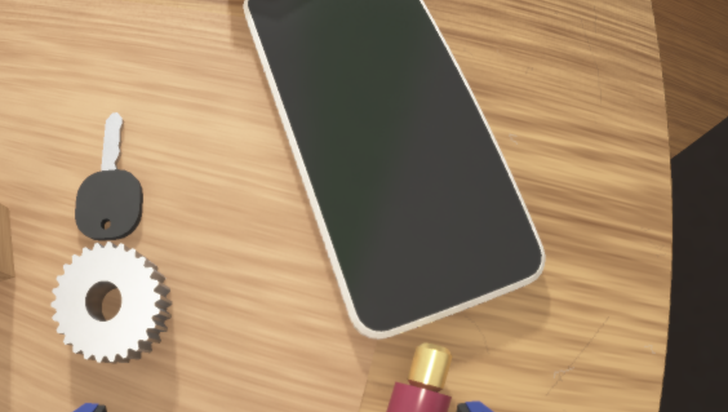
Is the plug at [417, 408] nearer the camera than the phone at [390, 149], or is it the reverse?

The closer one is the plug.

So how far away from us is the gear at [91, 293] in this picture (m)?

Roughly 0.153 meters.

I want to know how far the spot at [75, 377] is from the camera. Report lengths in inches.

I'd say 6.1 inches.

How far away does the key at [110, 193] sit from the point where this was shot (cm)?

Its depth is about 17.2 centimeters.

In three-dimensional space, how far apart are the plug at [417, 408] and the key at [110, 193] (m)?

About 0.127 meters, straight-line.

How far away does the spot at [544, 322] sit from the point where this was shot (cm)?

It's 17.3 centimeters away.

